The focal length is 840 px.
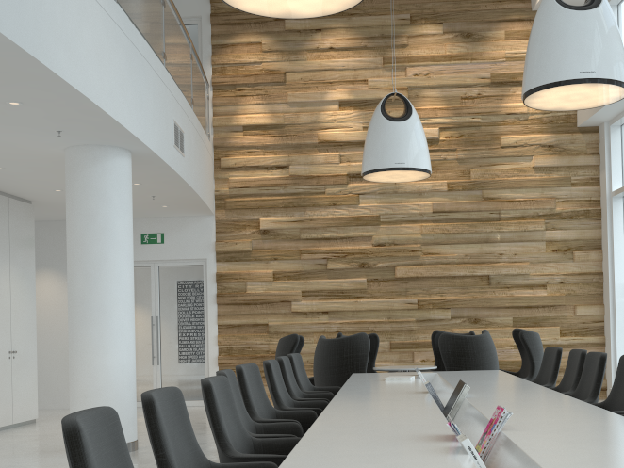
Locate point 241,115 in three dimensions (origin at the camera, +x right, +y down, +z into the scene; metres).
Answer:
(-1.12, -1.90, 13.86)

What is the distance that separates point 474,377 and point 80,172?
4.38 metres

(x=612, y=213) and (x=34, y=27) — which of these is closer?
(x=34, y=27)

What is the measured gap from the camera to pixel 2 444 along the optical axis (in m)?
9.34

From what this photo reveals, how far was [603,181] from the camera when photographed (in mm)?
12852

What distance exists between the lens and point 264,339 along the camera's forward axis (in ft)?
43.9

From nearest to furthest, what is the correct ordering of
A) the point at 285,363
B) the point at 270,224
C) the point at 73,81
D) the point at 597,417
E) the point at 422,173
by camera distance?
the point at 597,417 < the point at 73,81 < the point at 285,363 < the point at 422,173 < the point at 270,224

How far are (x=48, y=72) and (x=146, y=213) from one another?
7.21 metres

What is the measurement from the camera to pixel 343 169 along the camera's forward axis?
13521 millimetres

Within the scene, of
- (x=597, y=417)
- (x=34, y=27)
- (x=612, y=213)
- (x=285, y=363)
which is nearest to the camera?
(x=597, y=417)

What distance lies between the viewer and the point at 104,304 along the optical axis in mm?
8440

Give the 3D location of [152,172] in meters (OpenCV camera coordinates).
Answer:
(-1.88, -0.71, 10.12)

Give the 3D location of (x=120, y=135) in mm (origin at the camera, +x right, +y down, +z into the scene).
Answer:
(-1821, -930, 8227)

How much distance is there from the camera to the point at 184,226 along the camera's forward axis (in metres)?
13.8

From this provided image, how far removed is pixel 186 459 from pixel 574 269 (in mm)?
10638

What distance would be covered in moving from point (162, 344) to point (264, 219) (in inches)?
104

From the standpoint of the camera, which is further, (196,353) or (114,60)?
(196,353)

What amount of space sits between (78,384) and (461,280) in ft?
22.0

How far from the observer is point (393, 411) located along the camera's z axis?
442 centimetres

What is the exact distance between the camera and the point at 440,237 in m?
13.2

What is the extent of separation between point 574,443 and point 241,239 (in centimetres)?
1085

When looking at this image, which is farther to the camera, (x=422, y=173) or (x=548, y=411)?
(x=422, y=173)

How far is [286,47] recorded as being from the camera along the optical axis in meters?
13.9
